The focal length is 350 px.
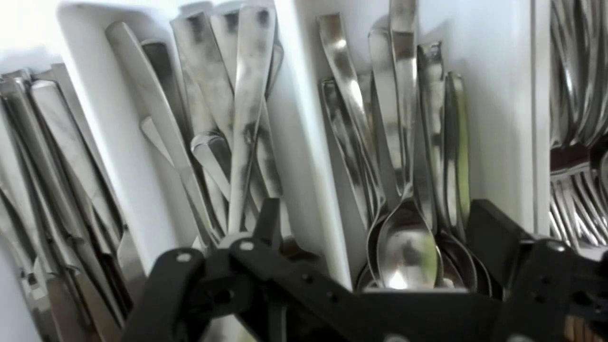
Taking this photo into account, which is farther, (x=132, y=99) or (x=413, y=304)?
(x=132, y=99)

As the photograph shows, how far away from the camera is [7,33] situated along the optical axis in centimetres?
20.0

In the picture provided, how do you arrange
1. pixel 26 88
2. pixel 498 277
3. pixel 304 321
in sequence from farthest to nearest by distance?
pixel 26 88 → pixel 498 277 → pixel 304 321

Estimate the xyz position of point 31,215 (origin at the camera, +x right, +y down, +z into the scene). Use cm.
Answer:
(-18.0, 2.9, 22.8)

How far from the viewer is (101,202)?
0.23 m

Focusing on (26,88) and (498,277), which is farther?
(26,88)

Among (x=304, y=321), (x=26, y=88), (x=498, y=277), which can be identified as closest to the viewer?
(x=304, y=321)

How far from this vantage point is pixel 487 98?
214mm

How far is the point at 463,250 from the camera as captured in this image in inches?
9.59

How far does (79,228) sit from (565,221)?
325mm

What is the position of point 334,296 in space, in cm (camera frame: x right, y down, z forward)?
(0.7, 3.0, 8.5)

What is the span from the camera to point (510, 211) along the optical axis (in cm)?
22.1

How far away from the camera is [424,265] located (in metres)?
0.22

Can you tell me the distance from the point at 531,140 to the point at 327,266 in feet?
0.49

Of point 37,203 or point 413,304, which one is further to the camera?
point 37,203

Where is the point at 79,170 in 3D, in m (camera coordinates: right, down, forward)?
(-0.146, -0.001, 0.225)

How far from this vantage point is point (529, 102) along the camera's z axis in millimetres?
194

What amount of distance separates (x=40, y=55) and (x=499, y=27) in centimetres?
26.8

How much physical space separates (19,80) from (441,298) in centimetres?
25.4

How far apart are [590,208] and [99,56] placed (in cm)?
32.3

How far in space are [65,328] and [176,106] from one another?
0.600 ft

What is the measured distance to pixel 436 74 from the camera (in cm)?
22.3

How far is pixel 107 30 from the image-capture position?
204 mm
